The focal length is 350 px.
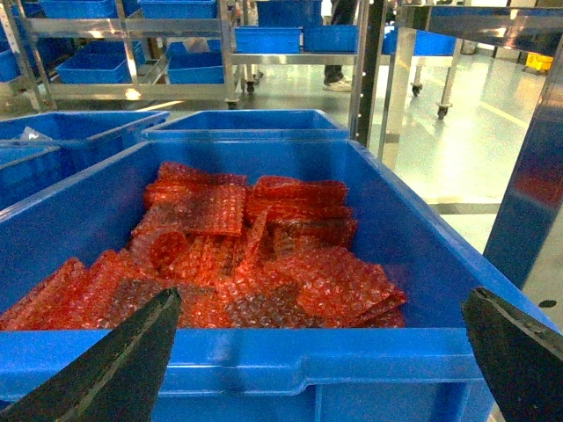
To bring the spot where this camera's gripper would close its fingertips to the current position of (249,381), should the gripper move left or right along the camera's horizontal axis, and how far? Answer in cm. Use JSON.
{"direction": "left", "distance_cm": 2.4}

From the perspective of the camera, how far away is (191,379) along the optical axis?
13.9 centimetres

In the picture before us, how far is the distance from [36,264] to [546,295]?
40.9 centimetres

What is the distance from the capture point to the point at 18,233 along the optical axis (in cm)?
28.6

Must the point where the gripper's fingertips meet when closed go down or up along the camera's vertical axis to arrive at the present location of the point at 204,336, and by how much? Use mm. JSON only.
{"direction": "down", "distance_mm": 28}

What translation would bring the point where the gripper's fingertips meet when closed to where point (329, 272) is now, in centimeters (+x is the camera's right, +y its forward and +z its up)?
(2.9, 21.9, -2.7)

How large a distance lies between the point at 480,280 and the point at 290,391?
12.8 centimetres

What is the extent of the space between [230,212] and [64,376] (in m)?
0.402

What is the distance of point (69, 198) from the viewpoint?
353mm

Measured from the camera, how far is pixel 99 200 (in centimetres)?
40.7

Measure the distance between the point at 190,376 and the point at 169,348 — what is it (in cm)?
5.3

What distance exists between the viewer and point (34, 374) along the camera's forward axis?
5.40 inches

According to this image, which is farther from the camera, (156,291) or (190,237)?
(190,237)

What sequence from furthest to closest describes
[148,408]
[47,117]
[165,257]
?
1. [47,117]
2. [165,257]
3. [148,408]

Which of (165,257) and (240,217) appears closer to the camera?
(165,257)

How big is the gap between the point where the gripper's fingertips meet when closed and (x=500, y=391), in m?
0.050

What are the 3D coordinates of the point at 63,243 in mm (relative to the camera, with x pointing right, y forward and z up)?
(-216, 340, -24)

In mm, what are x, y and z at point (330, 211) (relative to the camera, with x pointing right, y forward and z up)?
(61, 505, 10)

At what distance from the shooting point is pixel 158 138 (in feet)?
1.905

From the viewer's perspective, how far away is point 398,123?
2.781 feet

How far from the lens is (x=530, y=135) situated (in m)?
0.246

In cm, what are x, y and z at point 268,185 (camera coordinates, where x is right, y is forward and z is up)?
(-2.7, 50.3, 4.7)

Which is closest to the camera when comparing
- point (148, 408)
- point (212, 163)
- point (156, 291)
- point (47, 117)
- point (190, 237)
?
point (148, 408)

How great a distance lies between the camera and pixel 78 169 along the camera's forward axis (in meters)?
0.602

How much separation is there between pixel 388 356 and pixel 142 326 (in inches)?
4.01

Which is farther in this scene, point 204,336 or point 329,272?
point 329,272

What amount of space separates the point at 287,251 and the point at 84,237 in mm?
222
